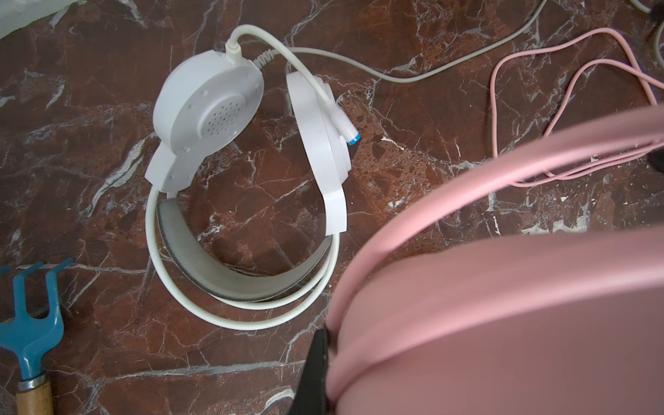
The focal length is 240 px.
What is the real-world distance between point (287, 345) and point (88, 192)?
0.890ft

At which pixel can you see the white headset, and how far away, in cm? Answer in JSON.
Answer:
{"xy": [210, 107], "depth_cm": 18.6}

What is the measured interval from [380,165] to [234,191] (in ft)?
0.539

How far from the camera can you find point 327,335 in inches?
3.42

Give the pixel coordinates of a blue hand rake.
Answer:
(31, 326)

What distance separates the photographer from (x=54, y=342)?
242 mm

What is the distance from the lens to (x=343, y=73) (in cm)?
26.4

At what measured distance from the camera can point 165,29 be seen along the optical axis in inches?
10.45

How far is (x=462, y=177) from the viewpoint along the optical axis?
0.054 m

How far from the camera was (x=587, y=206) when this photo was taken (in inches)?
10.26

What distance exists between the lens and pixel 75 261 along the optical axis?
0.259 meters

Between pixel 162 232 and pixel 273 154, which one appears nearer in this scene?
pixel 162 232

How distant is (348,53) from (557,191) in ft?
0.889

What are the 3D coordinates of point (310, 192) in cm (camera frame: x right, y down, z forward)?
(-2.3, -1.5, 26.1)

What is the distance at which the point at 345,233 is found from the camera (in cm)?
25.9

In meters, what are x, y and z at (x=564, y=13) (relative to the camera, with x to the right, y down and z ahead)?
(0.261, -0.204, 0.266)

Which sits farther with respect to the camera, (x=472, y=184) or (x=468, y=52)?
(x=468, y=52)

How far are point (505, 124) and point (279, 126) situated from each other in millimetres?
251

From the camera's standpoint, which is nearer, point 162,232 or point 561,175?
point 162,232
